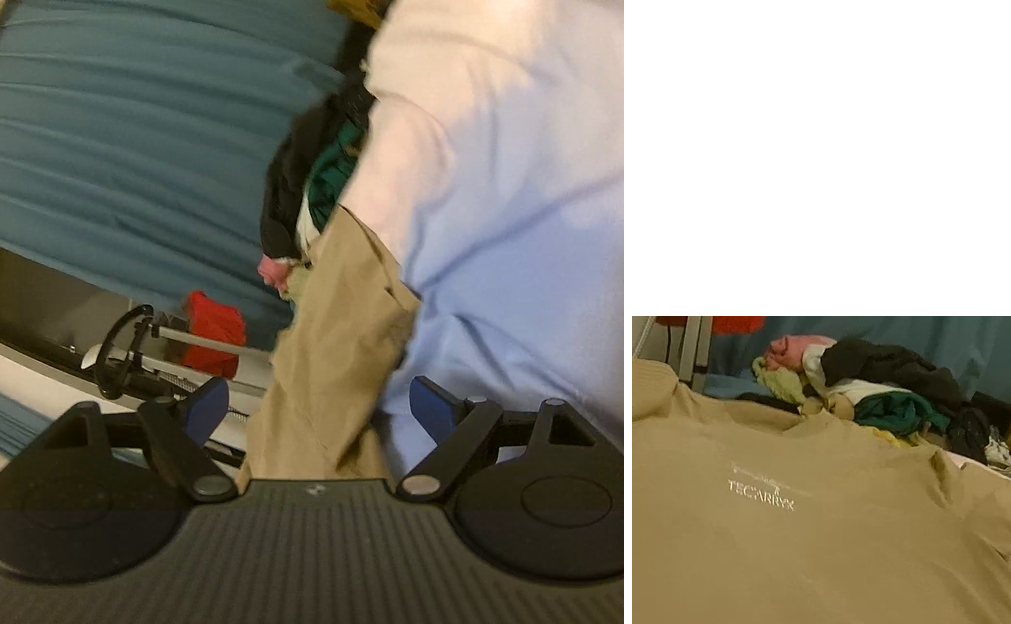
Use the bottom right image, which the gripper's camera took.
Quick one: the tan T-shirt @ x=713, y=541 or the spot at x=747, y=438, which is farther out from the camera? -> The spot at x=747, y=438.
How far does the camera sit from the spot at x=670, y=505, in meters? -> Approx. 0.313 m.
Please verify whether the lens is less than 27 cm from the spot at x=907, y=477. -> No.
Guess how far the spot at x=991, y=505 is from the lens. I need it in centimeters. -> Approx. 49.4 cm.
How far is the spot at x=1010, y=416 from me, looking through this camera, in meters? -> Approx. 1.777 m.
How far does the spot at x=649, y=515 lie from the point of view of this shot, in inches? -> Approx. 11.6 in.
